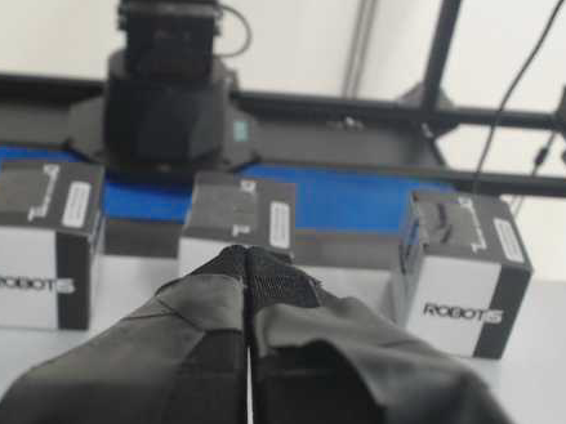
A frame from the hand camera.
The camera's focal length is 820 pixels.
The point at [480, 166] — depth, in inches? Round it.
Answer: Looks like 33 in.
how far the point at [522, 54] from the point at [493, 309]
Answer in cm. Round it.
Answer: Around 134 cm.
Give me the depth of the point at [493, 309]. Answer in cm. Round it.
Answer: I'd estimate 38 cm.
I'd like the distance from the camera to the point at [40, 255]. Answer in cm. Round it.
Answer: Estimated at 34 cm.
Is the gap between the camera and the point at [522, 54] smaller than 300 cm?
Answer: yes
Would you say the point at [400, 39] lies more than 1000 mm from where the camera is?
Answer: yes
